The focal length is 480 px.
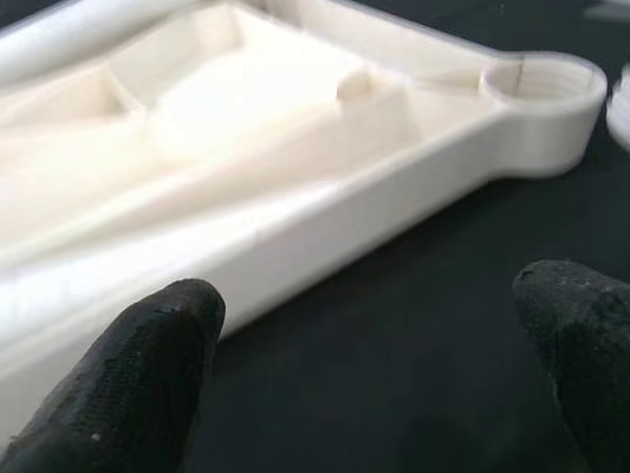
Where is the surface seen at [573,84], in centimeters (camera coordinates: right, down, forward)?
(12.6, -7.4, 22.6)

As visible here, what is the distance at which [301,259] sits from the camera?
0.180 meters

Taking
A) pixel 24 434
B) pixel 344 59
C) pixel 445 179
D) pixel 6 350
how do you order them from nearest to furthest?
pixel 24 434
pixel 6 350
pixel 445 179
pixel 344 59

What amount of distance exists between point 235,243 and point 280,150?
0.191 ft

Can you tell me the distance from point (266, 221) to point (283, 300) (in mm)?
37

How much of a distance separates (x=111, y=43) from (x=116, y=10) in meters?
0.024

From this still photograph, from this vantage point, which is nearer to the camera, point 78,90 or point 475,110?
point 475,110

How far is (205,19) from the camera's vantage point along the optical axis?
1.138 ft

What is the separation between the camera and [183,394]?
0.257ft

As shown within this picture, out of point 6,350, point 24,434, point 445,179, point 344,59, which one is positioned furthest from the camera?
point 344,59

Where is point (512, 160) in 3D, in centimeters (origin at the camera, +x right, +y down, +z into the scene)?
(9.0, -3.5, 21.4)

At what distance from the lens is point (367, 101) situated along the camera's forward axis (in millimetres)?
218

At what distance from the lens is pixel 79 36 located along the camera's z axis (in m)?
0.332

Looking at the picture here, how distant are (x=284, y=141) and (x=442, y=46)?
0.114 m

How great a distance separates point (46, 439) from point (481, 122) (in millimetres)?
182

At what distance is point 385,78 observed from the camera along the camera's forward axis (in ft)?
0.772

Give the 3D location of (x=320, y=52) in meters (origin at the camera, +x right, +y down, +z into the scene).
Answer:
(0.004, -0.107, 0.280)

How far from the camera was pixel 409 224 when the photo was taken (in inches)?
8.05

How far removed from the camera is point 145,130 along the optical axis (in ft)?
0.820

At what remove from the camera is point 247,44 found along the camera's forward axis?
34.0 centimetres

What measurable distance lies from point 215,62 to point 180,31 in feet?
0.120

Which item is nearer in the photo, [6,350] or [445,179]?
[6,350]
